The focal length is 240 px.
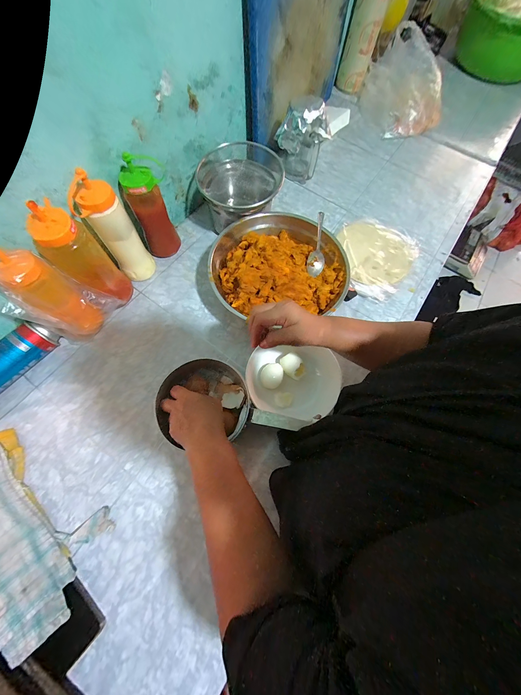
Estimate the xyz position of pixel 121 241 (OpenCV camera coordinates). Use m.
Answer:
(-0.269, -0.206, 0.464)

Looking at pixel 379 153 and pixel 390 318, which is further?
pixel 379 153

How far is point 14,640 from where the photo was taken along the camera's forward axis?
0.954 ft

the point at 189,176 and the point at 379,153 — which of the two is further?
the point at 379,153

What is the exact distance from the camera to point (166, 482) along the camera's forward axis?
16.65 inches

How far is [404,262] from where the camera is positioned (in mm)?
601

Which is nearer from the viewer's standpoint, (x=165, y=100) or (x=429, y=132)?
(x=165, y=100)

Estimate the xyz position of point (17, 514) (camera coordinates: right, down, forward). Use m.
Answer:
(-0.371, 0.254, 0.366)

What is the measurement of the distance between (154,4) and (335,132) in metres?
0.574

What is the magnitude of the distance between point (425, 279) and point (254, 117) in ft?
1.943

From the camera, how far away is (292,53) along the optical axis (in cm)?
59.6

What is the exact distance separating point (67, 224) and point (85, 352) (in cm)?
24.6

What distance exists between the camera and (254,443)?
46.1cm

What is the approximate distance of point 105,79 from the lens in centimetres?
36.2

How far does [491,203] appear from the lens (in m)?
1.511

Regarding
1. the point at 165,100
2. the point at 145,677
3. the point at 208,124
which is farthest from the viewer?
the point at 208,124

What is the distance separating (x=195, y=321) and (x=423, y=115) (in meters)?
0.998

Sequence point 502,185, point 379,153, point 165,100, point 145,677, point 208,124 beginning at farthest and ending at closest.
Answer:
point 502,185
point 379,153
point 208,124
point 165,100
point 145,677

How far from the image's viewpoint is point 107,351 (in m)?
0.503

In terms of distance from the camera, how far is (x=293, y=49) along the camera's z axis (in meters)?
0.591

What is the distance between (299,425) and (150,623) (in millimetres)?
360

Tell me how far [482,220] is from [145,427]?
2196mm

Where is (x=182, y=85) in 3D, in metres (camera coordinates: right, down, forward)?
(-0.148, -0.497, 0.456)
